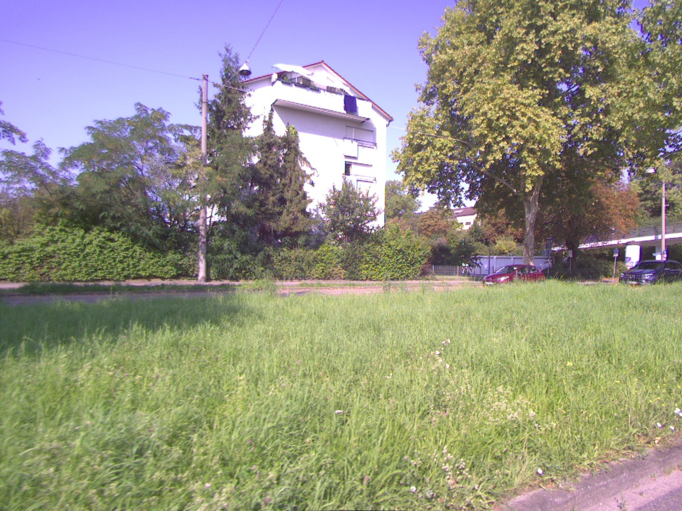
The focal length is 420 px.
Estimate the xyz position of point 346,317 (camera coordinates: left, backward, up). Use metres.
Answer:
(-0.09, -6.85, -0.98)

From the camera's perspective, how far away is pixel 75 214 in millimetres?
22420

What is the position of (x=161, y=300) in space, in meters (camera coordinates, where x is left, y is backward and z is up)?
(3.18, -7.65, -0.78)

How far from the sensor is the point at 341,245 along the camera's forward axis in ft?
93.4

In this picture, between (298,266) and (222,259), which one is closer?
(222,259)

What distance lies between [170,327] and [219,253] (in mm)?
18681

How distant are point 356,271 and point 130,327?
2298cm

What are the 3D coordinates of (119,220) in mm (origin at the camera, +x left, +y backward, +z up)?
(12013, -23499, 1798)

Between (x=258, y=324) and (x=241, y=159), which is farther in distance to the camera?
(x=241, y=159)

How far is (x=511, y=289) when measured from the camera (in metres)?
10.7

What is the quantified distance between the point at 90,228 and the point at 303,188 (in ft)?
38.7

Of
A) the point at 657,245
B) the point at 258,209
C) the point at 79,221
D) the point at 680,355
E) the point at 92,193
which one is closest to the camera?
the point at 680,355

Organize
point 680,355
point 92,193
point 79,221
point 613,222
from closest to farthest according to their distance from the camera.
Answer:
point 680,355, point 92,193, point 79,221, point 613,222

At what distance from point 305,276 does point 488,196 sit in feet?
52.5

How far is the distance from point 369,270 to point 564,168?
56.4 ft

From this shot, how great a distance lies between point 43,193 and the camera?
22.1 m

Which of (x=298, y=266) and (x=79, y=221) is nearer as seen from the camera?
(x=79, y=221)

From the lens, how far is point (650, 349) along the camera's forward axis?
4.50m

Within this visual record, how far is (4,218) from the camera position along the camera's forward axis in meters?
21.1

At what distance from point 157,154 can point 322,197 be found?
1322 centimetres

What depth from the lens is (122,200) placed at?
2220 centimetres

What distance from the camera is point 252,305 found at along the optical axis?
7375mm

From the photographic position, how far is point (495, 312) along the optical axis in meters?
7.28
